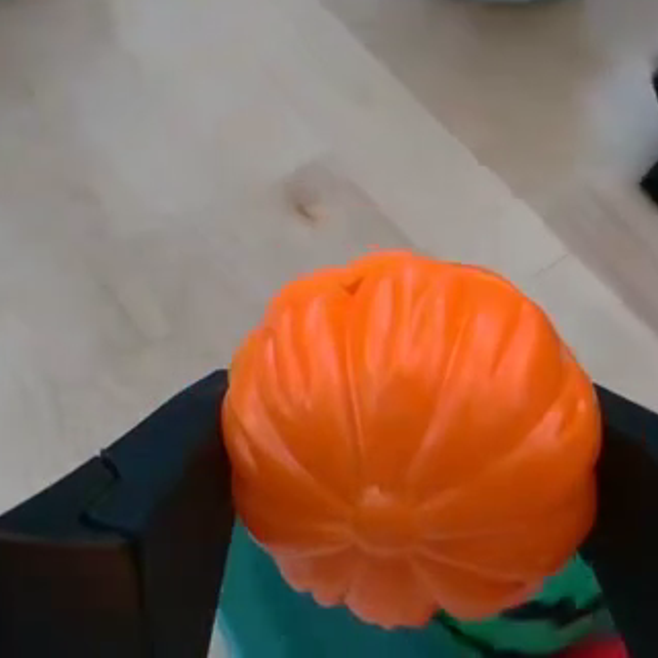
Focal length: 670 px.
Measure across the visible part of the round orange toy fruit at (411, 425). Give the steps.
Actual size ≈ 4.4 cm
Endpoints: (394, 253), (431, 616)
Size in pixels = √((431 - 394)² + (616 - 253)²) = 365 px
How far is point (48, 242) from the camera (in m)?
0.27
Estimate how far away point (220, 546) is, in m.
0.08
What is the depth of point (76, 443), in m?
0.23
